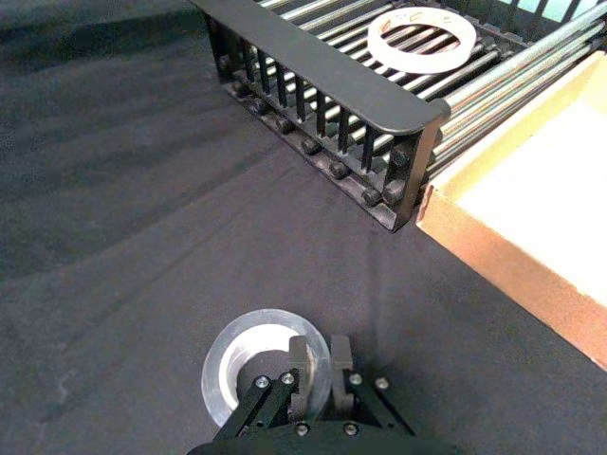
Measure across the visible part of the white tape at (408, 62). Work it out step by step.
Actual size ≈ 9.1 cm
Opposite edges: (368, 40), (475, 40)
Size in pixels = 475 − 368 = 107 px
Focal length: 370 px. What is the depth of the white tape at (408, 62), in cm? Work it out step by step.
Distance = focal length × actual size / size in pixels = 370 × 9.1 / 107 = 31.5 cm
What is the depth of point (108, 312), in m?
0.217
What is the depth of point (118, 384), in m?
0.193
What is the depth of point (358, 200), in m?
0.252
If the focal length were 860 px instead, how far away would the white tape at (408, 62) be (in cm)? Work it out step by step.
Distance = focal length × actual size / size in pixels = 860 × 9.1 / 107 = 73.1 cm
